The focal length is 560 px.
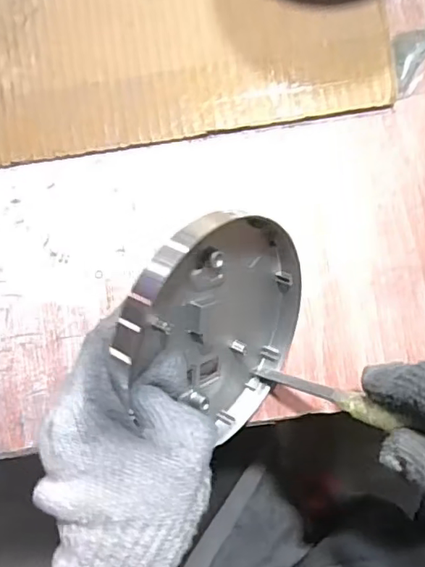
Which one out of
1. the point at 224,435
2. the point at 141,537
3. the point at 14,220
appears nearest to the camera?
the point at 141,537

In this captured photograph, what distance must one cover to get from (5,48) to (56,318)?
0.610 ft

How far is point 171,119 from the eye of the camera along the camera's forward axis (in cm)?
38.0

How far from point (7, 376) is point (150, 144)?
0.181 metres

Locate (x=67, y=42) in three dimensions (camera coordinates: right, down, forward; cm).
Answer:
(-9.7, -16.1, 38.4)

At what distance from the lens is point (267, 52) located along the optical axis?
385mm

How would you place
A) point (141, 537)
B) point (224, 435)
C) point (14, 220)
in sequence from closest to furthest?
point (141, 537) < point (224, 435) < point (14, 220)

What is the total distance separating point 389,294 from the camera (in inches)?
14.50

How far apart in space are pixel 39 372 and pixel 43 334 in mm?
25

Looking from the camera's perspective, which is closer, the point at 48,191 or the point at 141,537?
the point at 141,537

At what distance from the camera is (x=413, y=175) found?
1.240ft

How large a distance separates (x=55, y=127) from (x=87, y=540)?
0.262 m

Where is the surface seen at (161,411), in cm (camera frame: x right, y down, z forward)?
(-2.5, 6.2, 26.4)

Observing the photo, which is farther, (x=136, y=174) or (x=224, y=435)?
(x=136, y=174)

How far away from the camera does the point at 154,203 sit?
0.376 m

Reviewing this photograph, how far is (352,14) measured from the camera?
15.42 inches

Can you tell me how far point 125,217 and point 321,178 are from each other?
132 mm

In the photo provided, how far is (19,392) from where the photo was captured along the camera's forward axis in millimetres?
355

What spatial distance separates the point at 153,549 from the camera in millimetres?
246

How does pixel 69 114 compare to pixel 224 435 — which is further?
pixel 69 114

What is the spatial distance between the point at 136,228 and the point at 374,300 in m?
0.163

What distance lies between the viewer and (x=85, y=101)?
38.0 centimetres

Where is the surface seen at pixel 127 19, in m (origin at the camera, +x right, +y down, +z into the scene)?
(-0.058, -0.175, 0.386)
